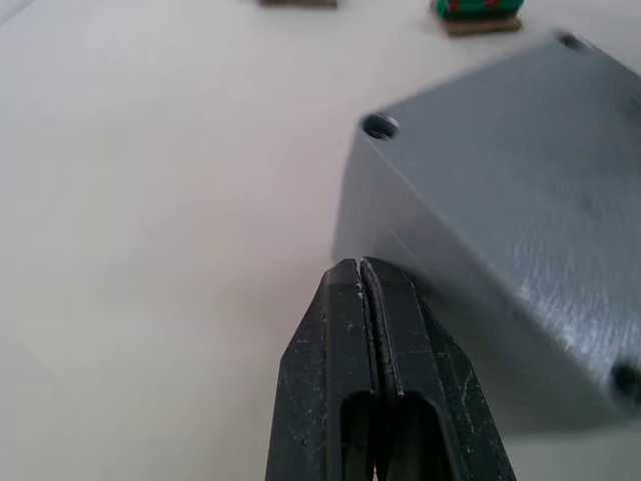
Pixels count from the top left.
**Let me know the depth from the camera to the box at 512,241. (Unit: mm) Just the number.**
70

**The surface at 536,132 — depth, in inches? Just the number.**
3.3

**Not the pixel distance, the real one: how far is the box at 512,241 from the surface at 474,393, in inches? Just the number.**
1.1

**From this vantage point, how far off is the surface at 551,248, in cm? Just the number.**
6.9

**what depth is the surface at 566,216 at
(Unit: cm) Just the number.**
7.2

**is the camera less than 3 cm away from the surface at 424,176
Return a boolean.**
False

